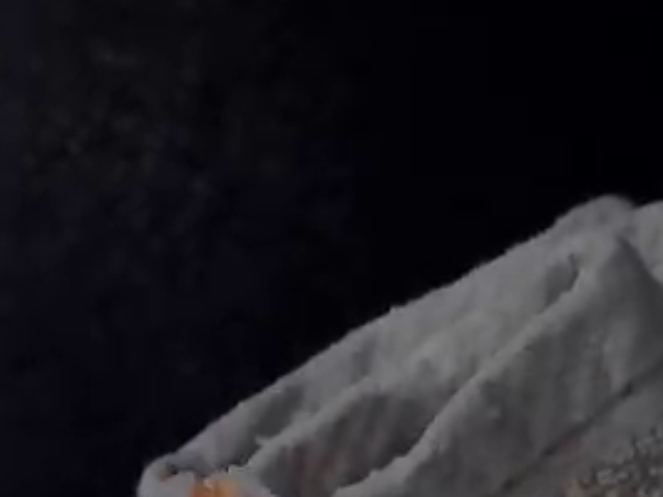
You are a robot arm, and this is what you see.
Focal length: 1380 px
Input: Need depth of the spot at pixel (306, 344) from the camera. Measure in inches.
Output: 10.0
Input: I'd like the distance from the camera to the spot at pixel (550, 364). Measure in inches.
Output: 6.4
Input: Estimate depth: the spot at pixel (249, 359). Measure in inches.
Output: 10.3
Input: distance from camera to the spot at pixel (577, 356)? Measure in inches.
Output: 6.5
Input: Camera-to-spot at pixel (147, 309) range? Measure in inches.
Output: 11.2
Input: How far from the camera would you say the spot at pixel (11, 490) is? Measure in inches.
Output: 11.1
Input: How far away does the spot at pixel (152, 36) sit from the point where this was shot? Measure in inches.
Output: 13.1
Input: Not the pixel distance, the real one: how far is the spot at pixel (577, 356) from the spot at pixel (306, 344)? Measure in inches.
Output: 3.8
